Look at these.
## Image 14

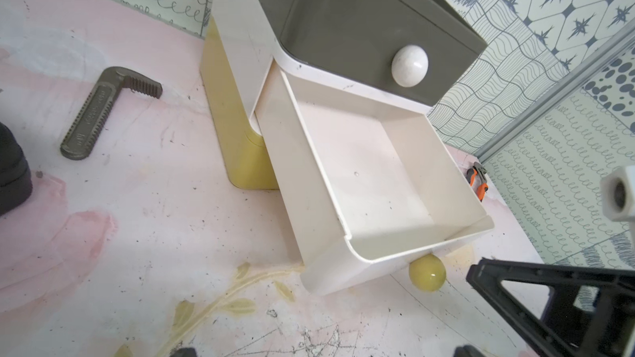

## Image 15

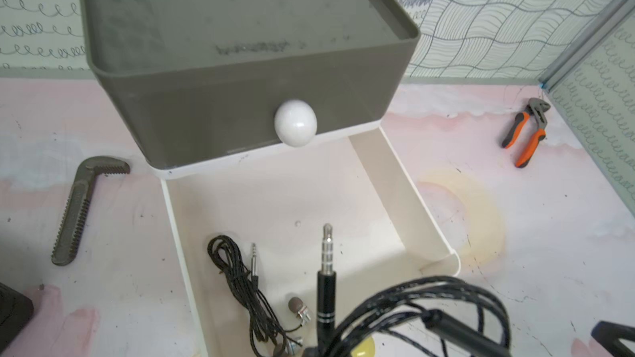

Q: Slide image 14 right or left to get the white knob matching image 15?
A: Left
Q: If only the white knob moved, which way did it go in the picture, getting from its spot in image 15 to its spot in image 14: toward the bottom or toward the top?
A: Toward the top
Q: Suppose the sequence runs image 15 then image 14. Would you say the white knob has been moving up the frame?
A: Yes
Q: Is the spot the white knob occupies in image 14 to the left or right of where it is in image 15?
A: Right
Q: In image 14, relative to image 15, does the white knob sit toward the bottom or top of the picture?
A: Top
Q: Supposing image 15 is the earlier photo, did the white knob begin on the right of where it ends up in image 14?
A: No
